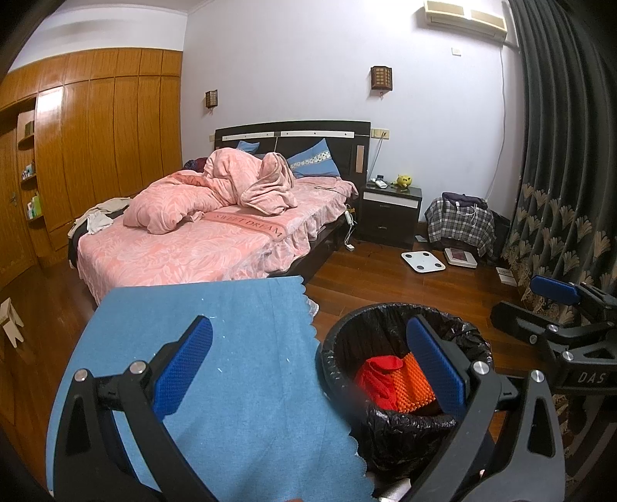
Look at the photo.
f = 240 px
Comparing how far point (268, 442) and point (366, 99) are from the camera, the nearer is point (268, 442).
Relative to the camera, point (370, 361) sits at a depth of 0.45 m.
The depth of point (486, 243) is 1.63 m.
Relative to the camera, point (336, 105) sits at a depth of 1.98 m.
Of the two, point (177, 149) and point (324, 237), the farther is point (177, 149).
The distance separating point (268, 442) and point (177, 149) is roughly 3.91 m.
